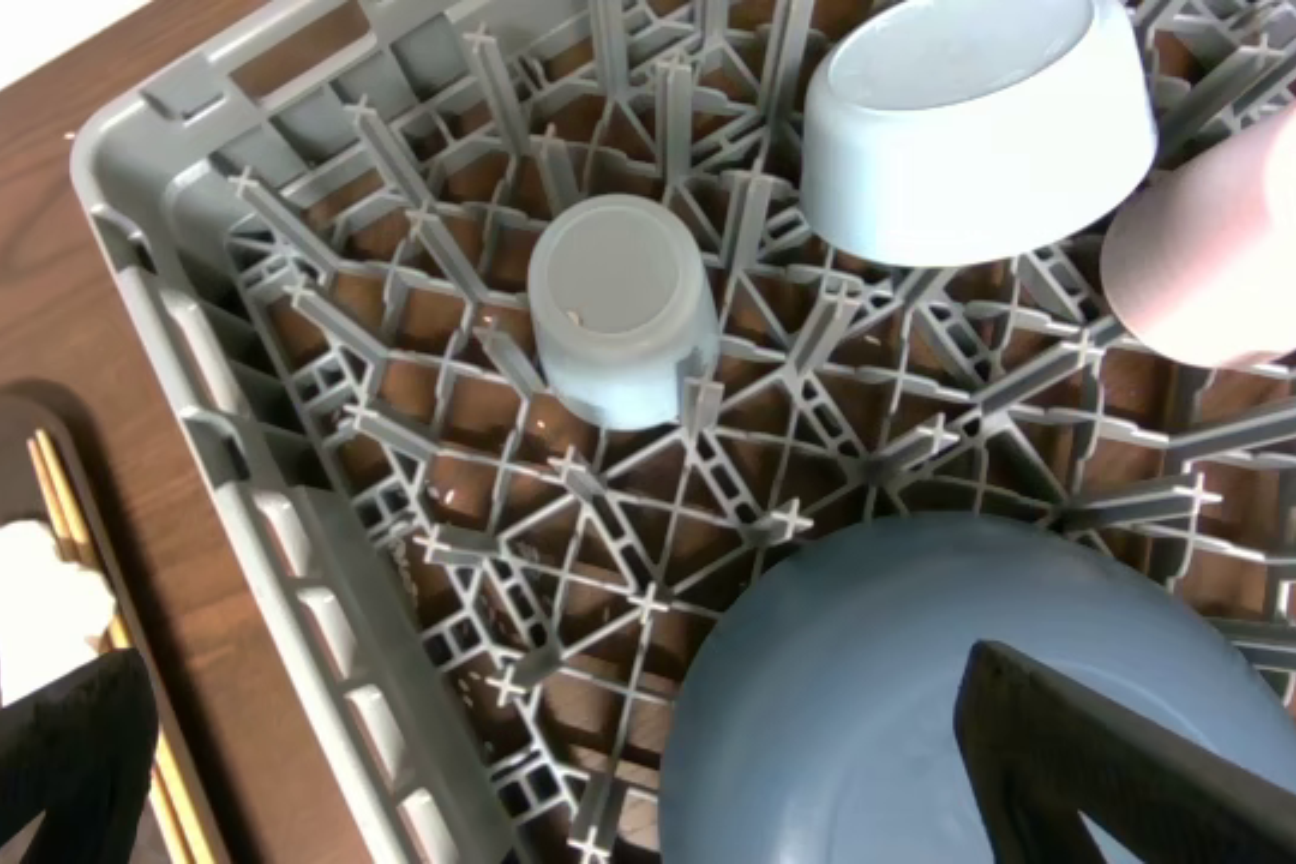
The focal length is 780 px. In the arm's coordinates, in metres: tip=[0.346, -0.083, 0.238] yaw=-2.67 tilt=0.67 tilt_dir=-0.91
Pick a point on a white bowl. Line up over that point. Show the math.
White bowl: pixel (978, 111)
Where the gripper would land: (646, 643)
Gap right in the picture ~ 0.107 m
Gap up in the picture ~ 0.160 m
Picture right, in the arm's axes = (cos(yaw), sin(yaw)) = (cos(-2.67), sin(-2.67)) = (-0.891, -0.454)
Picture up, in the arm's axes = (-sin(yaw), cos(yaw)) = (0.454, -0.891)
Move = gap right * picture right + gap up * picture up = 0.107 * (-0.891, -0.454) + 0.160 * (0.454, -0.891) = (-0.023, -0.191) m
Goal = tip + move = (0.346, -0.083) + (-0.023, -0.191) = (0.323, -0.274) m
Length of the move = sqrt((-0.023)**2 + (-0.191)**2) = 0.192 m
Already lined up (within 0.02 m)? 0.192 >= 0.02, so no
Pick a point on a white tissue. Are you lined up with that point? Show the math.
White tissue: pixel (44, 598)
Where the gripper would land: (646, 643)
Gap right in the picture ~ -0.277 m
Gap up in the picture ~ 0.016 m
Picture right, in the arm's axes = (cos(yaw), sin(yaw)) = (cos(-2.67), sin(-2.67)) = (-0.891, -0.454)
Picture up, in the arm's axes = (-sin(yaw), cos(yaw)) = (0.454, -0.891)
Move = gap right * picture right + gap up * picture up = -0.277 * (-0.891, -0.454) + 0.016 * (0.454, -0.891) = (0.254, 0.112) m
Goal = tip + move = (0.346, -0.083) + (0.254, 0.112) = (0.600, 0.029) m
Length of the move = sqrt(0.254**2 + 0.112**2) = 0.278 m
Lined up (within 0.02 m)? 0.278 >= 0.02, so no
